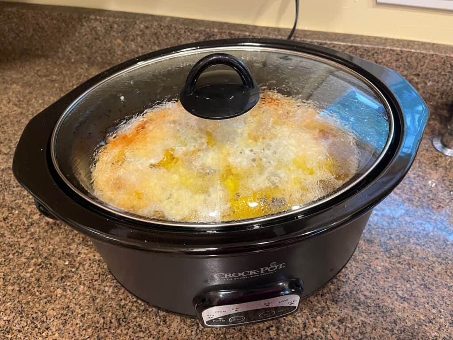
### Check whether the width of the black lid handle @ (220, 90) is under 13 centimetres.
Yes.

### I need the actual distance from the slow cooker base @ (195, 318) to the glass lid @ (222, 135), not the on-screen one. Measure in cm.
19.4 centimetres.

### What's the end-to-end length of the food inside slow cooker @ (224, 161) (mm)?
248 millimetres.

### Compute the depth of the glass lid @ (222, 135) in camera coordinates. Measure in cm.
50.9 centimetres.

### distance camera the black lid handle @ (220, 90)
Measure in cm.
53.0 centimetres.

